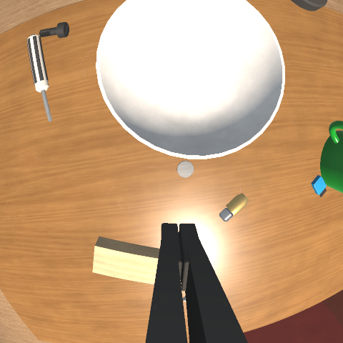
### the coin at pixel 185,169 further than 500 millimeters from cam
Nope.

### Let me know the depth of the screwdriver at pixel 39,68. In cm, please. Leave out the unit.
17.9

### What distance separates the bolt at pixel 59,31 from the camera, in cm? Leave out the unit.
16.9

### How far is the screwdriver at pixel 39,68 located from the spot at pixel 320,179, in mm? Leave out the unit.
387

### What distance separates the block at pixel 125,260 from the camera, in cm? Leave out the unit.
23.4

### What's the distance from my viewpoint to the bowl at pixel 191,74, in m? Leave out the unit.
0.208

